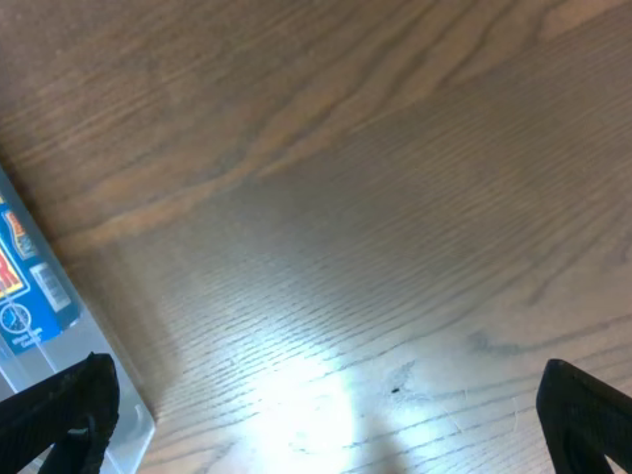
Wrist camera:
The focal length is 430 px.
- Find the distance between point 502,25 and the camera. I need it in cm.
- approx. 28.8 cm
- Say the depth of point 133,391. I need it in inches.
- approx. 13.4 in
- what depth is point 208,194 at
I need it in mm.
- approx. 311 mm
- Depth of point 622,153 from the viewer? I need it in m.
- approx. 0.307 m
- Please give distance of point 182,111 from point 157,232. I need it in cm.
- approx. 8.9 cm
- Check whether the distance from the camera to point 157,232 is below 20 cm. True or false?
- false
